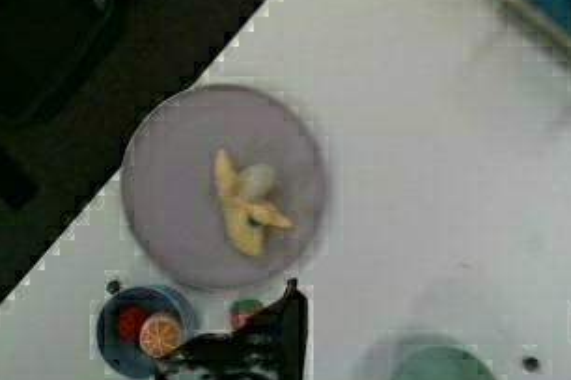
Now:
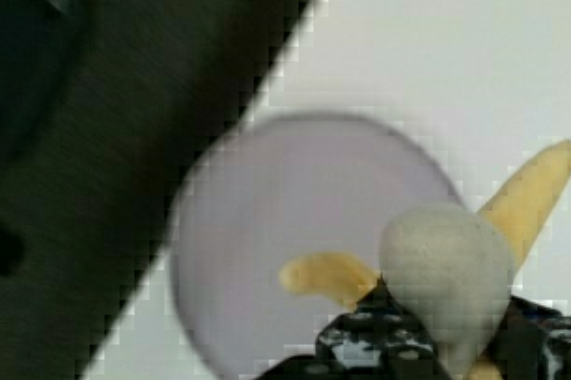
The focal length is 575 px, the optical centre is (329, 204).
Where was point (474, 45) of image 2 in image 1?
[537, 165]
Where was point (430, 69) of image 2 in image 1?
[506, 175]
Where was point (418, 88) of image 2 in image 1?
[497, 186]
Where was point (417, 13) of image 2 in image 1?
[505, 140]
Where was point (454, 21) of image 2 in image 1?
[527, 148]
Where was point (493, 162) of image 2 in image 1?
[536, 239]
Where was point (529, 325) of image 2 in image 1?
on the gripper
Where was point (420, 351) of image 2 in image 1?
on the gripper
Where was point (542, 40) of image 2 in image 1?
out of view
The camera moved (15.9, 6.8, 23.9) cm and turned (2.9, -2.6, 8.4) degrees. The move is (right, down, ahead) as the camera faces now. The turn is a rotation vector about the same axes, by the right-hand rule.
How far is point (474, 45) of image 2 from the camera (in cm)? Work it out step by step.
Match in image 1: (537, 165)
Lens distortion: small
Without the rotation = (537, 165) rotated by (-2.9, 2.6, -8.4) degrees = (560, 161)
Shift in y = 161 - 45 = 116 px
Pixels from centre = 161 - 204 = -43 px
Depth = (focal length * move down - pixels from centre * move ahead) / shift = (575 * 6.8 - (-43) * 23.9) / 116 = (3910 - (-1027.7)) / 116 = 4937.7 / 116 = 42.6 cm
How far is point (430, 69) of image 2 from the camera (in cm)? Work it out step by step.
Match in image 1: (506, 175)
Lens distortion: small
Without the rotation = (506, 175) rotated by (-2.9, 2.6, -8.4) degrees = (530, 176)
Shift in y = 176 - 69 = 107 px
Pixels from centre = 176 - 204 = -28 px
Depth = (focal length * move down - pixels from centre * move ahead) / shift = (575 * 6.8 - (-28) * 23.9) / 107 = (3910 - (-669.2)) / 107 = 4579.2 / 107 = 42.8 cm
